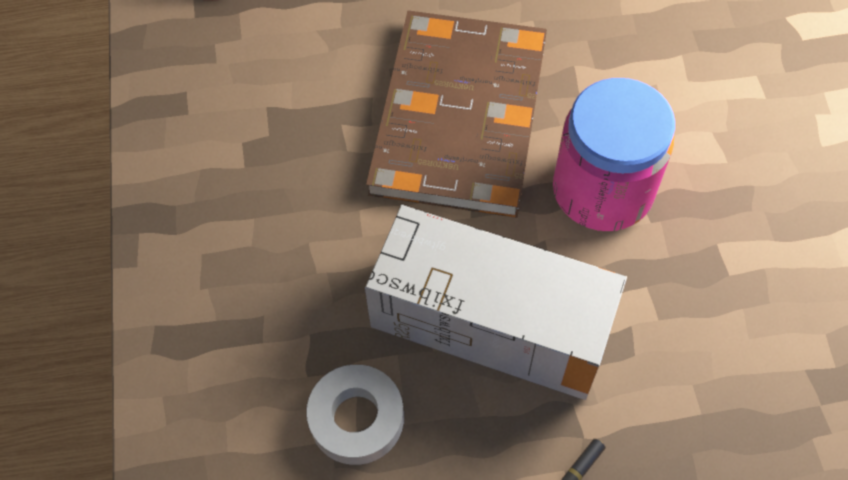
- Ranking the book located at column 459, row 114 and the surface at column 504, row 319 by distance from the camera, which comes out farther? Return JSON.
- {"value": "book located at column 459, row 114"}
- Estimate depth: the surface at column 7, row 473. Answer in centimeters. Round it. Return JSON.
- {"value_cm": 167}
- From this vantage point, how far off is the jar located at column 613, row 153? Answer in centimeters. Round it. Return JSON.
- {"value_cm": 71}
- depth of the battery located at column 585, row 460
Answer in centimeters. Round it. Return JSON.
- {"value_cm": 70}
- How far is the surface at column 409, row 209 from the jar located at column 613, row 153? Answer in centimeters. Round it. Return JSON.
- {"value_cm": 14}
